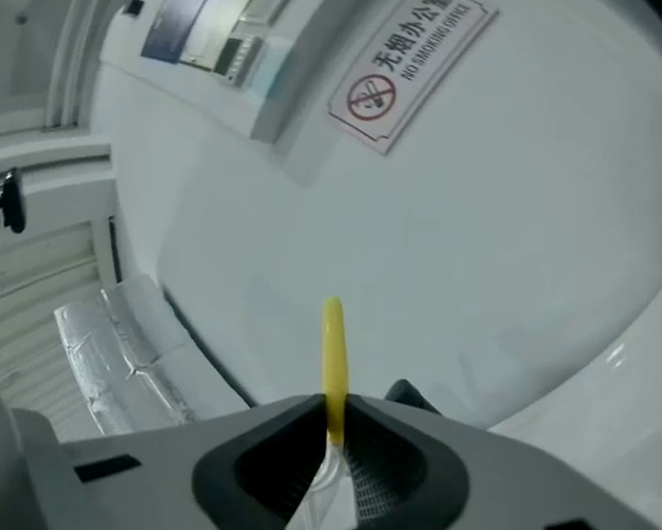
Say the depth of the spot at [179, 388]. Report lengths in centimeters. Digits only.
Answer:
45.8
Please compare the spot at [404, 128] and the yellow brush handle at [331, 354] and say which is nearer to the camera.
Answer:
yellow brush handle at [331, 354]
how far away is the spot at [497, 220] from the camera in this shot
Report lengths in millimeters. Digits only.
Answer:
203
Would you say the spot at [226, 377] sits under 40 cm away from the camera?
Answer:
Nope
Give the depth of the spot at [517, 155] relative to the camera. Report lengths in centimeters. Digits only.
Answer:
17.7
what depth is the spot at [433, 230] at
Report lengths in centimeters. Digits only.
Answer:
24.3
